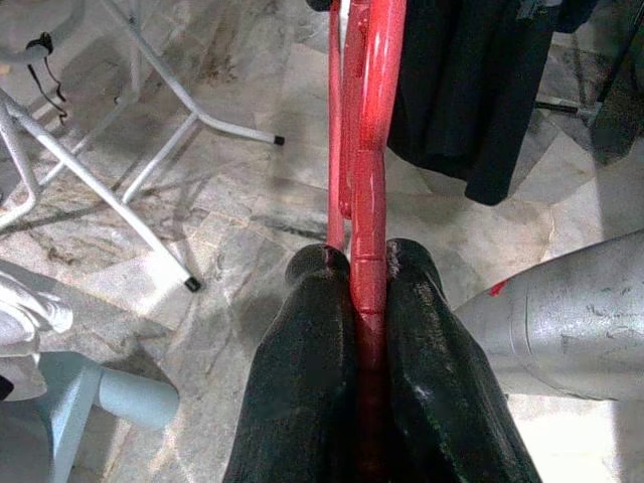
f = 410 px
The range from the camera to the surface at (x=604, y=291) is 9 in.
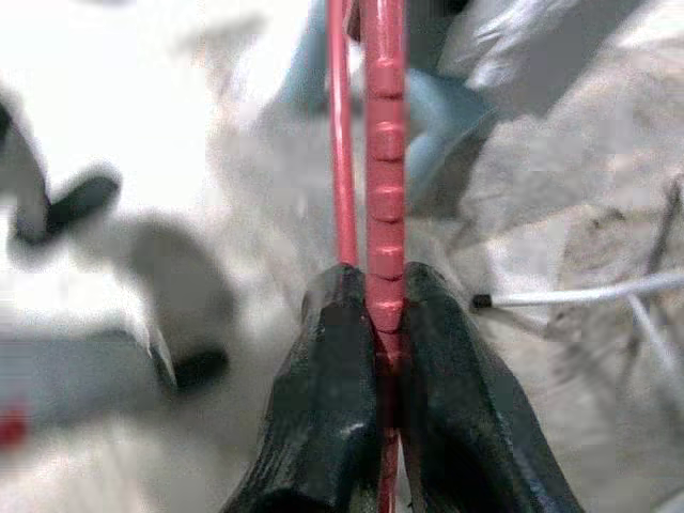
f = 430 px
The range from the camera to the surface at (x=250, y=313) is 27 in.
